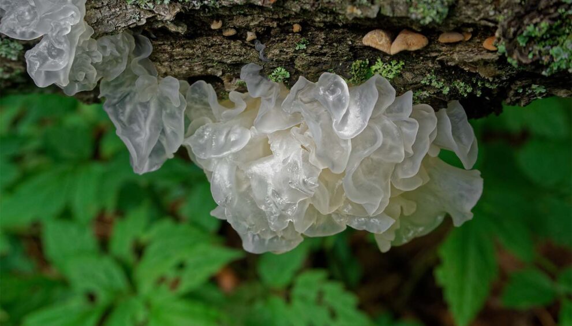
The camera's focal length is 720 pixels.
I need to know: is the small brown mushroom near (408,41) nearer the camera than the green leaf near (179,260) is? -> Yes
Along the viewing direction, how far away is pixel (290,166), in m? -> About 0.17 metres
Tell me the distance from the camera to pixel (18,202). [m] -> About 0.29 metres
the depth at pixel (255,226), in m? -> About 0.19 metres
How far does the green leaf near (179,260) sit from the small brown mushroom near (408,41), in m? -> About 0.15 metres
How far is pixel (433,41) from me, looking through this camera, in m? -> About 0.17 metres
Compute the norm of the vector from pixel (290,166) to pixel (255,226). [m] -> About 0.02 metres
